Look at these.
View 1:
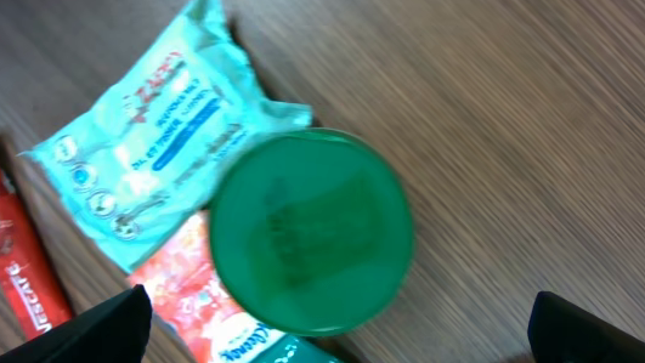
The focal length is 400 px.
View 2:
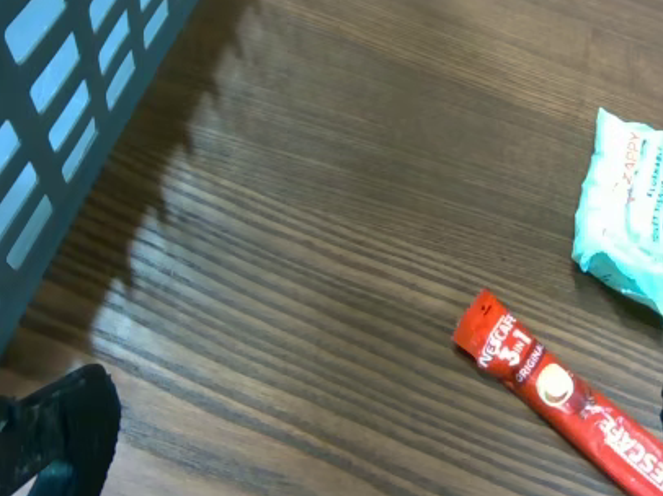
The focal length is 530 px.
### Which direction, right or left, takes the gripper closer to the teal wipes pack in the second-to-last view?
left

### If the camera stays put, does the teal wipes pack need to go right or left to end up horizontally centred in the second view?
left

